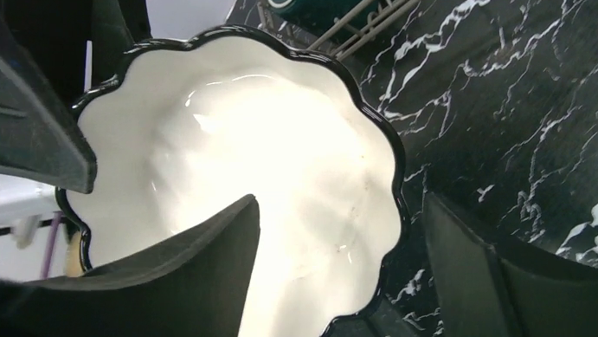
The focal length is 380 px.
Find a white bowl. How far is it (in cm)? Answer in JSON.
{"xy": [235, 117], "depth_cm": 16.8}
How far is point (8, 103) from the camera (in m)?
0.14
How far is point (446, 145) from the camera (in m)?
0.33
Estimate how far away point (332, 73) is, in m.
0.14
